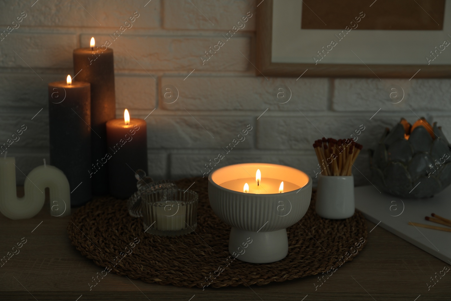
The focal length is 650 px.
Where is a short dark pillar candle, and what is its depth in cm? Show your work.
Location: (126, 153)
Opposite edges: (121, 197), (127, 111)
Apparent span = sqrt((127 - 121)**2 + (197 - 111)**2) = 86 px
Real span ~ 12.3 cm
Distance = focal length * real span / apparent span = 650 * 12.3 / 86 = 93.0 cm
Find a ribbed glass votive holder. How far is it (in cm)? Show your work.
Location: (169, 211)
Opposite edges: (142, 211), (196, 211)
Apparent span = 196 - 142 = 54 px
Real span ~ 7.0 cm
Distance = focal length * real span / apparent span = 650 * 7.0 / 54 = 84.3 cm
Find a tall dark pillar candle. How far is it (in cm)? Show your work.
Location: (100, 103)
Opposite edges: (95, 48), (103, 194)
Apparent span = sqrt((103 - 95)**2 + (194 - 48)**2) = 146 px
Real span ~ 20.9 cm
Distance = focal length * real span / apparent span = 650 * 20.9 / 146 = 93.0 cm
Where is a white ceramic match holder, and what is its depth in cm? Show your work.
Location: (335, 197)
Opposite edges: (335, 219), (336, 175)
Apparent span = sqrt((336 - 335)**2 + (219 - 175)**2) = 44 px
Real span ~ 5.8 cm
Distance = focal length * real span / apparent span = 650 * 5.8 / 44 = 85.7 cm
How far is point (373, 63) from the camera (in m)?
0.972
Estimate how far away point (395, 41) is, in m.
0.964
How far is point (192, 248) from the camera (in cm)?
79.1
